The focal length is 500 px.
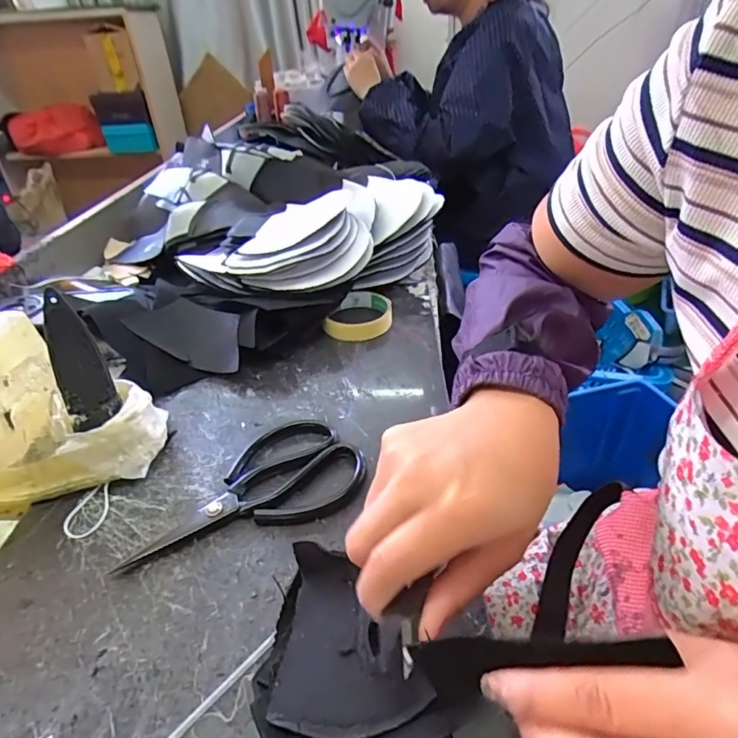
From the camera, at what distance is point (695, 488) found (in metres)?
0.194

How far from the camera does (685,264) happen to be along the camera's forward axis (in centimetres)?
24.8

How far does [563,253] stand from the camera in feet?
1.155

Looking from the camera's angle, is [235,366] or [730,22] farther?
[730,22]

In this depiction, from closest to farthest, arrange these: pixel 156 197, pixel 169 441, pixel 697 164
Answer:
pixel 697 164
pixel 169 441
pixel 156 197

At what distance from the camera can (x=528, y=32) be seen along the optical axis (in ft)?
3.307

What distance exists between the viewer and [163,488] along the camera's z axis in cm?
40.1

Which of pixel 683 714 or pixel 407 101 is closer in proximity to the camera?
pixel 683 714

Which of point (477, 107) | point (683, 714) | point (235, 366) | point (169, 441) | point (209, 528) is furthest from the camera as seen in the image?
point (477, 107)

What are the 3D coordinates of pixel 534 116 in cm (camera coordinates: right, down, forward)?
(36.5, -55.6, 109.4)

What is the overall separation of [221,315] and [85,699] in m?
0.358

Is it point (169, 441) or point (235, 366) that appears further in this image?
point (235, 366)

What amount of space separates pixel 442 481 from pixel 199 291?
1.582 ft

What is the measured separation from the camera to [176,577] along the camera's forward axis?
1.104ft

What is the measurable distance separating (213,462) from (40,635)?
0.159 m

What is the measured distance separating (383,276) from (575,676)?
534 millimetres

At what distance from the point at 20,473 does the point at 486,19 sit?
1126 millimetres

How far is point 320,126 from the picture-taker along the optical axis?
111.2 cm

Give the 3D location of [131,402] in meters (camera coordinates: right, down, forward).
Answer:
(-0.195, 0.028, 0.409)

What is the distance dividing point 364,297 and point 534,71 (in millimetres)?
758

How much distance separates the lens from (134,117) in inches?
87.93

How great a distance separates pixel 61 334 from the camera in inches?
15.24

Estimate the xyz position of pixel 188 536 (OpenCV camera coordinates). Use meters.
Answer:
(-0.129, 0.119, 0.355)
